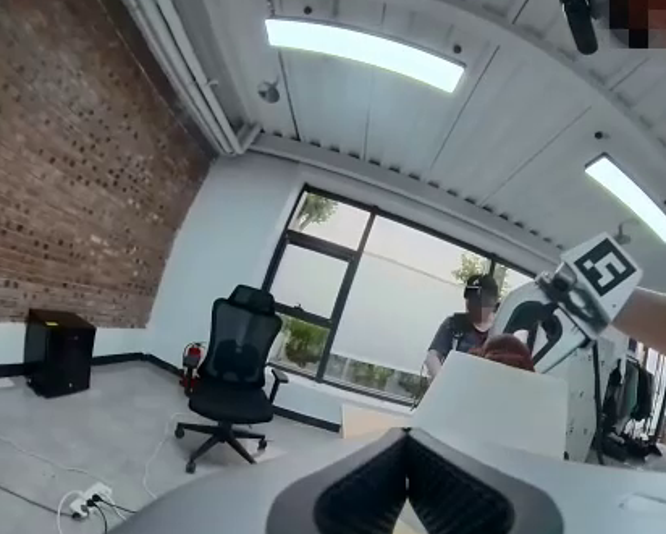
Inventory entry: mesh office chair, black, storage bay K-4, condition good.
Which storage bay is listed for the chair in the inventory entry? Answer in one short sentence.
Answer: The chair is listed in storage bay K-4.
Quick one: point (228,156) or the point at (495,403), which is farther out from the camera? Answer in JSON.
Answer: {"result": "point (228,156)"}
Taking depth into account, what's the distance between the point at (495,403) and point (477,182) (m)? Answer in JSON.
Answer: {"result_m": 2.66}
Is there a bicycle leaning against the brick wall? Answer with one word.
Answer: No
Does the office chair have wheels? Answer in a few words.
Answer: Yes, it has wheels.
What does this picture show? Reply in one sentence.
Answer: A tilted view from a gripper shows a bright room with a brick wall, a black office chair, large windows and a person wearing a dark cap.
